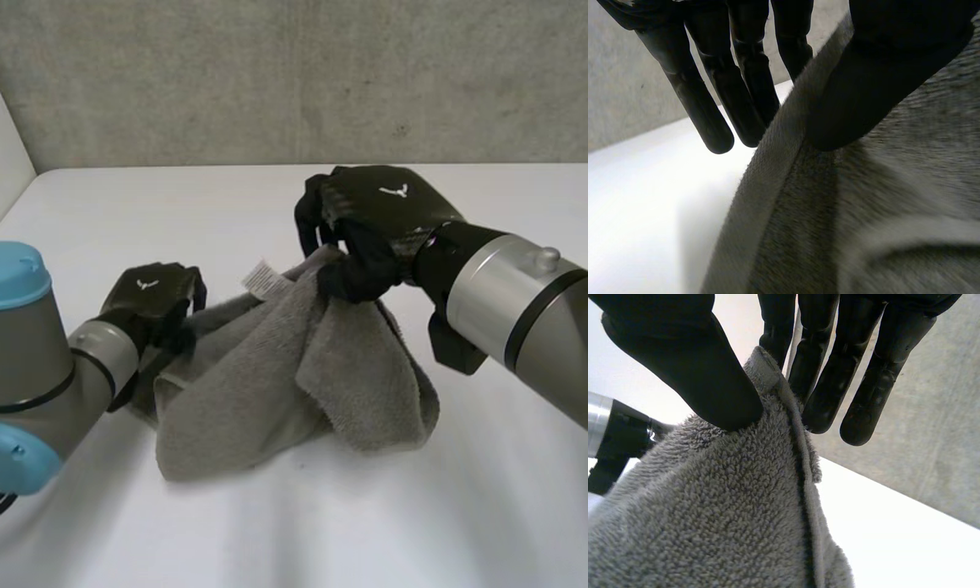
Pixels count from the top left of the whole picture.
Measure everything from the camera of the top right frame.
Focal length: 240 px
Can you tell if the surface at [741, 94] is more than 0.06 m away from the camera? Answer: yes
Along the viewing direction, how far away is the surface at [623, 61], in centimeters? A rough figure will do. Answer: ~51 cm
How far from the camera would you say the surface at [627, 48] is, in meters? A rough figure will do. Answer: ~0.51 m
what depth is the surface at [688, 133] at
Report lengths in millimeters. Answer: ~480 mm
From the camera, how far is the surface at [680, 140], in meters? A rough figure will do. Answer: ~0.45 m
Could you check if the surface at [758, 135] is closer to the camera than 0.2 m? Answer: yes
